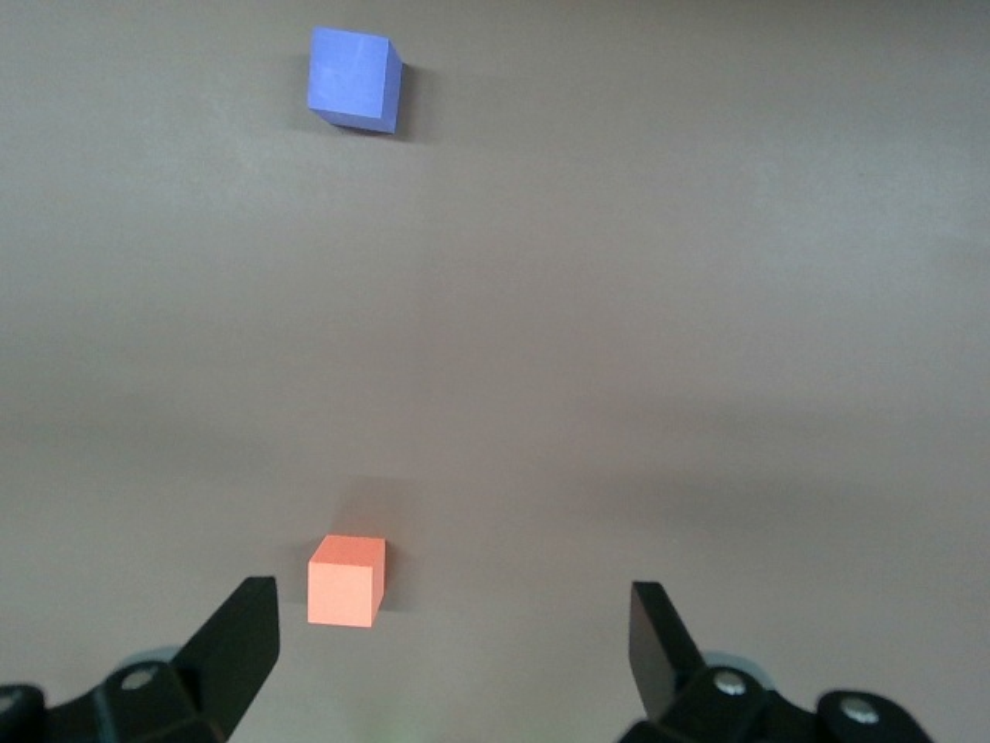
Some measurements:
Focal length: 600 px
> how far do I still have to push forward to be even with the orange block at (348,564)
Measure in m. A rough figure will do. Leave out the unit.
0.38
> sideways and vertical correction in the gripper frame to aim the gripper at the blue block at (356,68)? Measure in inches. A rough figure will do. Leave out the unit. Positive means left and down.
4, -10
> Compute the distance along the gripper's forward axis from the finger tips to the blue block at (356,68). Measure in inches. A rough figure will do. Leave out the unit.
13
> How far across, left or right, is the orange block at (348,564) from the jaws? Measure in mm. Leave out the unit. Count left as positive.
125
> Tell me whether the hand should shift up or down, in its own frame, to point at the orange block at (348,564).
down
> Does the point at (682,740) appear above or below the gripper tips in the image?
below
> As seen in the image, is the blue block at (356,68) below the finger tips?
no
